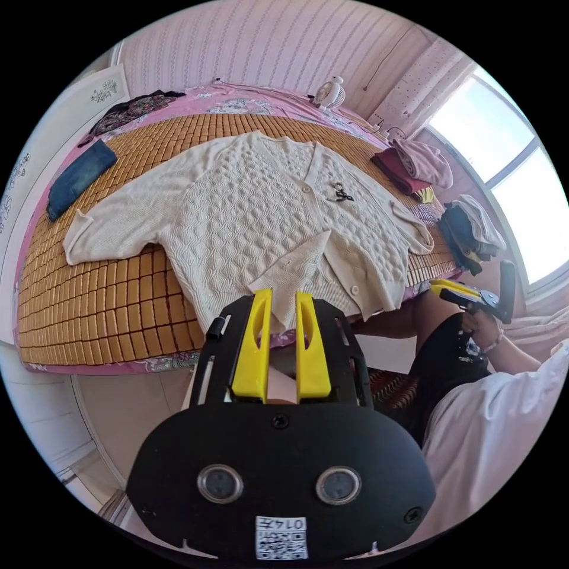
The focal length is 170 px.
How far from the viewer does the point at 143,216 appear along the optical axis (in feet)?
0.751

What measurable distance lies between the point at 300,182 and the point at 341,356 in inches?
16.20

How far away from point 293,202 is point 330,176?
0.211 meters

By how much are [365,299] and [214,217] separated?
1.081ft

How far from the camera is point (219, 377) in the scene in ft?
0.207

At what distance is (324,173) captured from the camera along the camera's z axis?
1.381 feet

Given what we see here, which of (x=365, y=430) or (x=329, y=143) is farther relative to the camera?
(x=329, y=143)

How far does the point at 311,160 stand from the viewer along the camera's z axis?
435mm

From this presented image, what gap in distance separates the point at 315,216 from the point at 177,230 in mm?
273

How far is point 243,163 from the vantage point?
338 millimetres

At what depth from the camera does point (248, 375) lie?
66 mm

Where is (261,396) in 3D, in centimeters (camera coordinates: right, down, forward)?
(-1.0, 4.2, 6.0)

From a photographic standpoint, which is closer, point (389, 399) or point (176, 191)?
point (176, 191)

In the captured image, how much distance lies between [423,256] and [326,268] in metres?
0.446

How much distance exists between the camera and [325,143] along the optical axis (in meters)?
0.518

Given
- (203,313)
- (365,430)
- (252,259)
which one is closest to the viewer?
(365,430)

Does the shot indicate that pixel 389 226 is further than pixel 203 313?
Yes

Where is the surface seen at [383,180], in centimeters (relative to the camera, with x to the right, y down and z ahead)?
(43.0, -48.8, 56.4)

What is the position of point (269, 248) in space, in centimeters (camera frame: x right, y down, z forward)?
(-2.8, -7.4, 28.1)

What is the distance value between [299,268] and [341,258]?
0.329ft

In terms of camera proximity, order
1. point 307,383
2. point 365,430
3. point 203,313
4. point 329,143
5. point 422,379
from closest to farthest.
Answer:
1. point 365,430
2. point 307,383
3. point 203,313
4. point 422,379
5. point 329,143

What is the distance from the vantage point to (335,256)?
314mm

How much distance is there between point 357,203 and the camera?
0.400 m
